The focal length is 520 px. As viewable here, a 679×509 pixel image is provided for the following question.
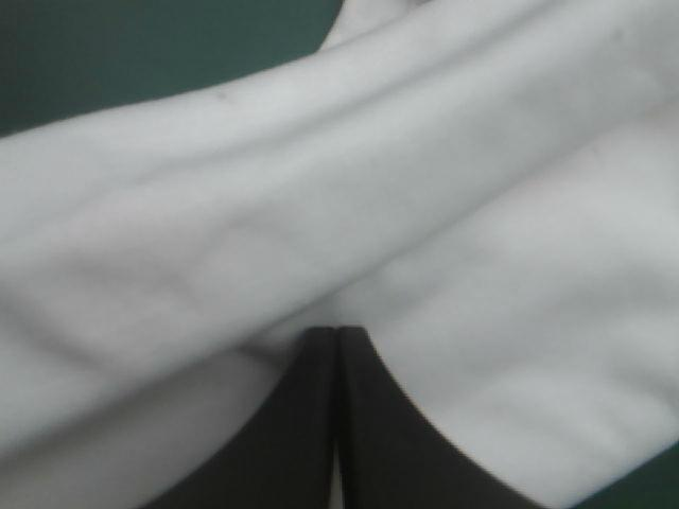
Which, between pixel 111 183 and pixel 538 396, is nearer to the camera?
pixel 111 183

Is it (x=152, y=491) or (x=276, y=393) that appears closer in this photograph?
(x=276, y=393)

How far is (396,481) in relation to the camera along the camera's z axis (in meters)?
0.064

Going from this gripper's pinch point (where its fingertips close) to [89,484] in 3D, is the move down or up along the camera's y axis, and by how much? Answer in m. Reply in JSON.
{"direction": "down", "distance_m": 0.023}

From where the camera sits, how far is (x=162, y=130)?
11.2cm

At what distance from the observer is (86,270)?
0.102 m

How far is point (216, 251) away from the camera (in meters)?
0.109

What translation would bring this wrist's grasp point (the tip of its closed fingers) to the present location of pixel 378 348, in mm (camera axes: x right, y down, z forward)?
(9, -3, 4)

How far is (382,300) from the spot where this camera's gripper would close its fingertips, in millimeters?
18

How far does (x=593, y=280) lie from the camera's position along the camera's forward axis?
13.4 centimetres

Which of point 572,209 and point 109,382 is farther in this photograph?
point 572,209

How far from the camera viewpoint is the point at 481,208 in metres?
0.131

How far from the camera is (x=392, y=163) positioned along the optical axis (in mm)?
117

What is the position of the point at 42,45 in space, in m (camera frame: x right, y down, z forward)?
(-0.066, -0.042, 0.121)

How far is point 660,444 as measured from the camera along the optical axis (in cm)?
13.5

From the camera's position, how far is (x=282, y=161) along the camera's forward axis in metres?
0.112

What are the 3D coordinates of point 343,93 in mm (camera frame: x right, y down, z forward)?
(2, -31, 121)

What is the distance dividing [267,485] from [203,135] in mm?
75

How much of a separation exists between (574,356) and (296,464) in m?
0.093

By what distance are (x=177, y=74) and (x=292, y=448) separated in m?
0.091

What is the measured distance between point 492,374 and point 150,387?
79 millimetres

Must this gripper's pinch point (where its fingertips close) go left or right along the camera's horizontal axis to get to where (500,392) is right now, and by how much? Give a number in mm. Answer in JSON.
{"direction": "right", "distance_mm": 39}

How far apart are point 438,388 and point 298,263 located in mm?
47

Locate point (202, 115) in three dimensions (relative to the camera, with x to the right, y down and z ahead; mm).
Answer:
(-29, -25, 115)

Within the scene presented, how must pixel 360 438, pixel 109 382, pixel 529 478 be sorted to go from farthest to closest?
1. pixel 529 478
2. pixel 109 382
3. pixel 360 438

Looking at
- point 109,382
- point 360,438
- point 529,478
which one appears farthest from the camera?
point 529,478

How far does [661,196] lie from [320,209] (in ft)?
0.302
